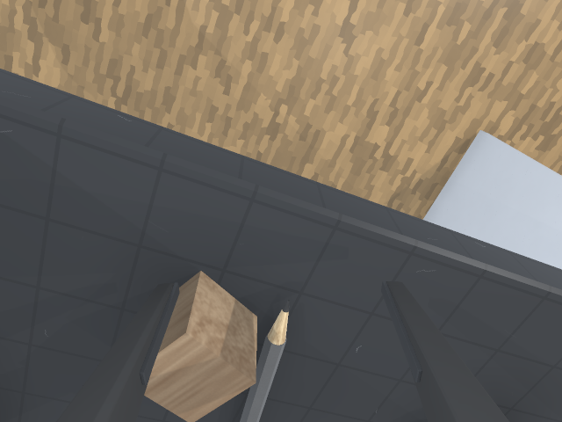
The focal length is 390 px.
How much left-right adjustment before the fingers are lined up with the cube? I need it in cm. Answer: 2.7 cm left
Where does pixel column 421, row 253 sit, left or right, with respect to the gripper? Answer: right
Identify whether the end effector should move up or down in the wrist image to point at the cube. Answer: down
Does the end effector need a leftward or rightward shift to align with pixel column 457, row 336? Answer: right
What would it take, sideways and vertically, for the arm to point at the pencil? I need it in cm. Answer: 0.6 cm left; 5.5 cm down
Robot, is pixel column 278, row 288 under 4 cm from your finger tips? Write 1 for yes and 0 for no. Answer: 1
How far forward, along the gripper's axis, is the pencil from the tips of the jaws? I need it in cm. Answer: 1.1 cm
From the wrist camera's point of view, how high or low is pixel column 421, row 253 relative to the gripper's aim? I need it in cm. Answer: 0.1 cm up
